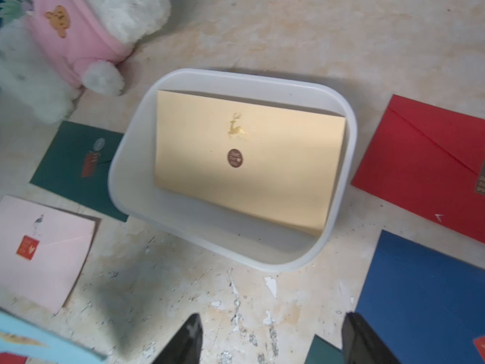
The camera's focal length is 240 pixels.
In screen terms, is the navy blue paper envelope at pixel (431, 304) up or down from the yellow envelope at pixel (249, 157)?
A. up
B. down
B.
Does moving the navy blue paper envelope at pixel (431, 304) to where the pink envelope at pixel (32, 249) is mean moving it farther from the camera or closer to the camera?
A. closer
B. farther
B.
Gripper needs clearance from the yellow envelope at pixel (249, 157). Right or left?
A. left
B. right
B.
From the gripper, is the pink envelope at pixel (32, 249) toward the left or right edge of the image?
A. right
B. left
B.
To reach the pink envelope at pixel (32, 249) in this image, which way should the yellow envelope at pixel (249, 157) go vertically?
A. up
B. down
B.
